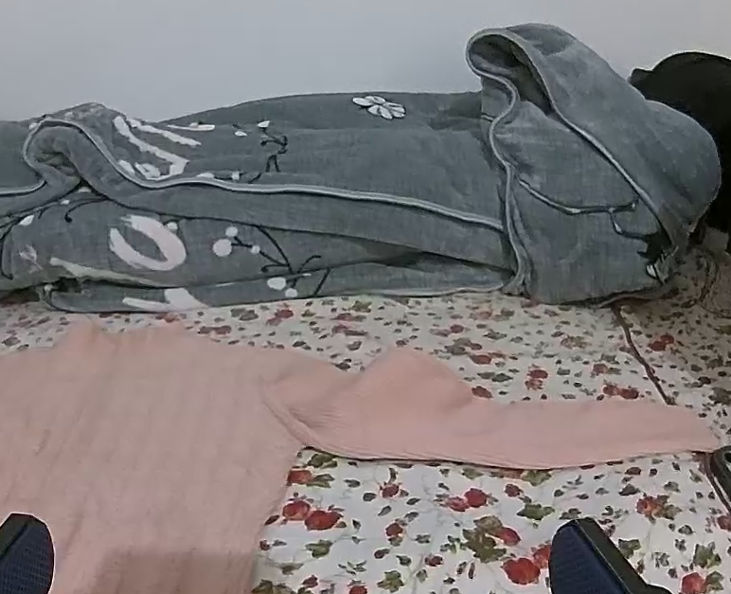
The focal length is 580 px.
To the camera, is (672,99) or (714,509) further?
(672,99)

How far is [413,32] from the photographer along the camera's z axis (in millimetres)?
941

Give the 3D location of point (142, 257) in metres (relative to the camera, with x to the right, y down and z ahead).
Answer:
(-0.266, -0.051, 0.667)

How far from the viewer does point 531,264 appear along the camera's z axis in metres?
0.714

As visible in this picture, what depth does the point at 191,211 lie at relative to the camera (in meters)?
0.689

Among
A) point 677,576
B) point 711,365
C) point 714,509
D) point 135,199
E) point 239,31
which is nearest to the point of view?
point 677,576

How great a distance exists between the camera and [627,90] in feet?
2.316

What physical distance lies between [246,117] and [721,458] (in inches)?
31.35

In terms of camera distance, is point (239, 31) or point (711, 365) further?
point (239, 31)

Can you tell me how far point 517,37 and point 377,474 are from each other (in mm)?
599

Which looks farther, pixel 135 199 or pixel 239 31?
pixel 239 31

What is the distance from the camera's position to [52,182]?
0.681 metres

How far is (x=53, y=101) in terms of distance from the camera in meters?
0.882

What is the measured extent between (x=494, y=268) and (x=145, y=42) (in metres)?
0.675

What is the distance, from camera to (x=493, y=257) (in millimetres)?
736

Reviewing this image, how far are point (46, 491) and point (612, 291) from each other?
2.164 feet

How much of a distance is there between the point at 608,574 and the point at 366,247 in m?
0.642

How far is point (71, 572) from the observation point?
1.035ft

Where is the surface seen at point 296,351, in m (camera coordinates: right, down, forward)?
(-0.072, 0.057, 0.611)

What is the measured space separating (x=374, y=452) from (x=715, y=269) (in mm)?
650

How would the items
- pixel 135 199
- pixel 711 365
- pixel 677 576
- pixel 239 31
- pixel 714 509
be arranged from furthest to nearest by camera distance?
pixel 239 31 > pixel 135 199 > pixel 711 365 > pixel 714 509 > pixel 677 576

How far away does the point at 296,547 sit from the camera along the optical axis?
0.352 meters

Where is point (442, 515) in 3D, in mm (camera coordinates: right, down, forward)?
(55, 147, 377)
